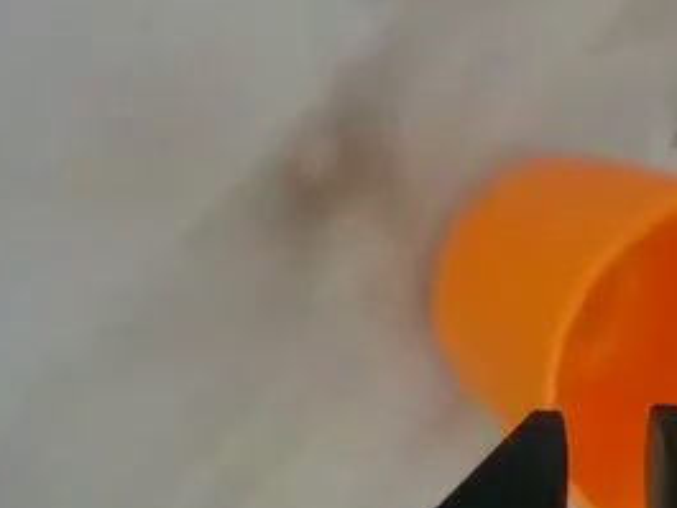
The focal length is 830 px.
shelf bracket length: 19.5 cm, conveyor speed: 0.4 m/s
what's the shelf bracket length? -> The shelf bracket is 19.5 cm long.
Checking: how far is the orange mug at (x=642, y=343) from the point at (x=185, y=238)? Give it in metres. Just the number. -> 0.137
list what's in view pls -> An orange cup-like object and two dark gripper tips, over a pale surface.
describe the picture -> A close-up wrist-camera view of a rounded, hollow orange object at the right, with dark gripper tips at the bottom right and a blurry pale surface behind.
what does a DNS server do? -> It translates domain names into IP addresses.
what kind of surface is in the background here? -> Pale, blurry, greyish surface with brownish smudges
